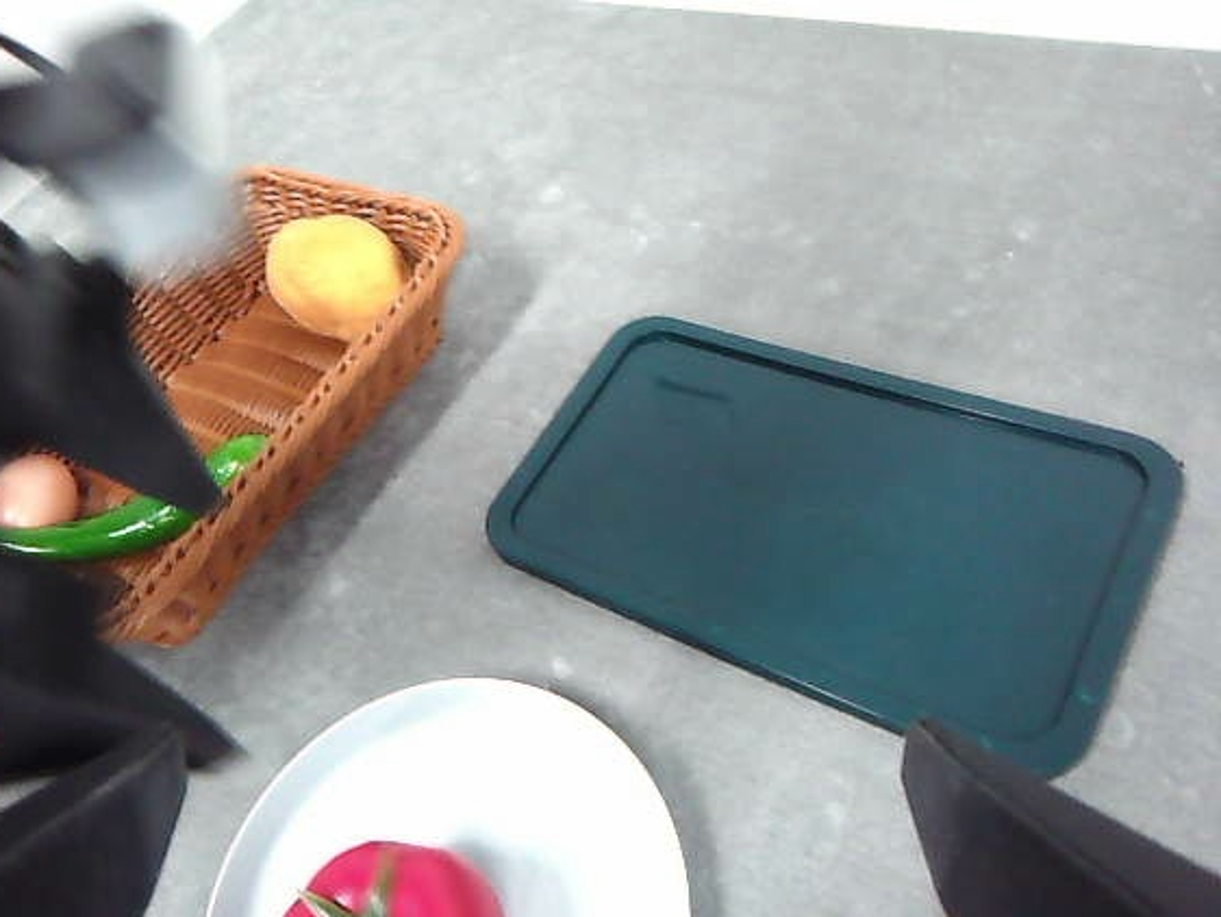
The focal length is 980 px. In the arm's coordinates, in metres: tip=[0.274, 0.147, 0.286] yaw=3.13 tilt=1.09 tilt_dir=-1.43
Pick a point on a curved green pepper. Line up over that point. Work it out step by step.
Curved green pepper: pixel (124, 524)
Spot straight below the gripper: below the picture
Offset right in the picture ~ -0.269 m
Offset up in the picture ~ 0.250 m
Picture right, in the arm's axes = (cos(yaw), sin(yaw)) = (cos(3.13), sin(3.13)) = (-1.000, 0.012)
Picture up, in the arm's axes = (-sin(yaw), cos(yaw)) = (-0.012, -1.000)
Move = offset right * picture right + offset up * picture up = -0.269 * (-1.000, 0.012) + 0.250 * (-0.012, -1.000) = (0.266, -0.253) m
Goal = tip + move = (0.274, 0.147) + (0.266, -0.253) = (0.540, -0.106) m
Distance to move = sqrt(0.266**2 + (-0.253)**2) = 0.367 m
Lined up to begin with (within 0.02 m)? 0.367 >= 0.02, so no
